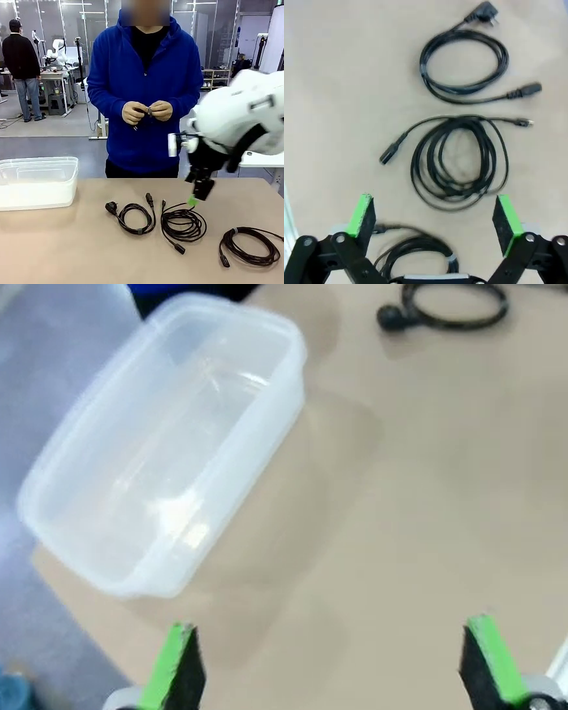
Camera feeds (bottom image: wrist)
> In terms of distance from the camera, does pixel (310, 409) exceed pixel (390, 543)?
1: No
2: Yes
2: Yes
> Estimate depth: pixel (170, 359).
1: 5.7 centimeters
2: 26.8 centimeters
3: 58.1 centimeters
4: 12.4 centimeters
3: 58.1 centimeters
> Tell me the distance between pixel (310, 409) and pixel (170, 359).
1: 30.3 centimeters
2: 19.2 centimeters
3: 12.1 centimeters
2: 19.2 centimeters
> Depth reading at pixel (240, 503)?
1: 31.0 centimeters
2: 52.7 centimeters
2: 52.7 centimeters
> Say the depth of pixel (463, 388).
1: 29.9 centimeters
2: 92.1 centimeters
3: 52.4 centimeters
3: 52.4 centimeters
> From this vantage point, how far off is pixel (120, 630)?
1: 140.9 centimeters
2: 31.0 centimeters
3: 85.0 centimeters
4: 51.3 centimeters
4: 51.3 centimeters
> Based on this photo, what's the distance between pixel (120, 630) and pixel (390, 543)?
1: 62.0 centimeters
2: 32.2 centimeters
2: 32.2 centimeters
